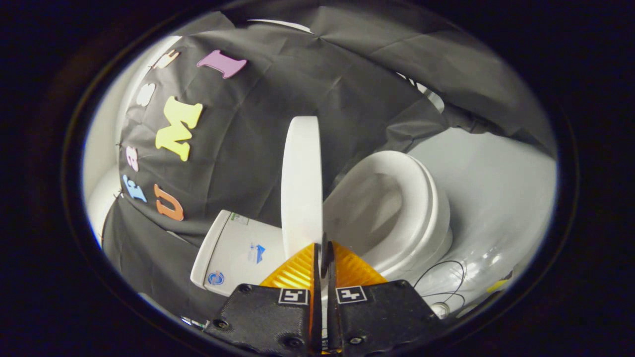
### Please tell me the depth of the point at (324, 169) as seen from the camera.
1.063 meters

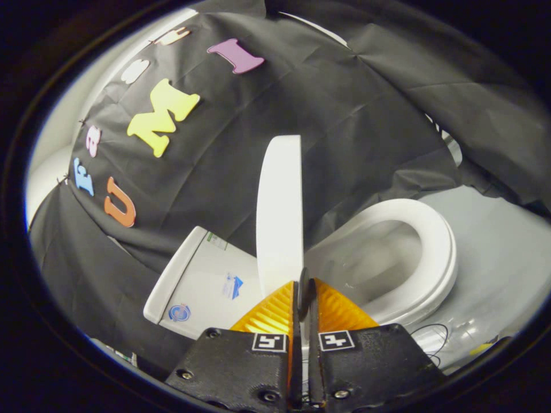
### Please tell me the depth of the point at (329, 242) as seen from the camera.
0.468 meters

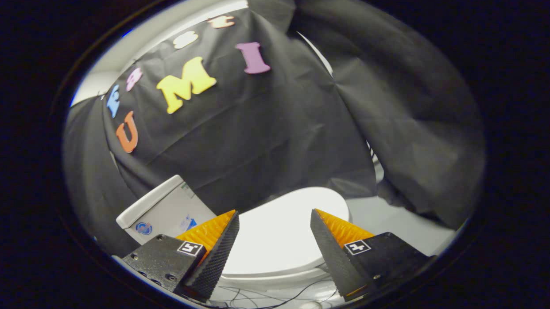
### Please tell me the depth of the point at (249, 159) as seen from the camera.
1.004 meters

